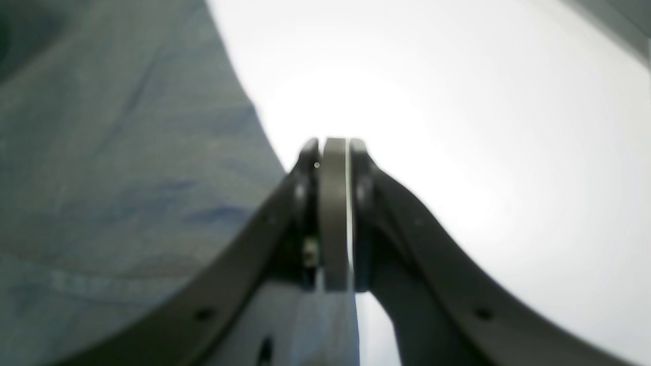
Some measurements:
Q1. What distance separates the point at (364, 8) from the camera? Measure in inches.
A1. roughly 10.2 inches

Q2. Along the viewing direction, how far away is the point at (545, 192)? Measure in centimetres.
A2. roughly 28.7 centimetres

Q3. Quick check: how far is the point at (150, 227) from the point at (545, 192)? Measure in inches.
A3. roughly 11.2 inches

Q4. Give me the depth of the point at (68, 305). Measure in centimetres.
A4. roughly 16.1 centimetres

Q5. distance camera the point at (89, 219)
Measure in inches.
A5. roughly 6.7 inches

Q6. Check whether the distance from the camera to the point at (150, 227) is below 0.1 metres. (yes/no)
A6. no

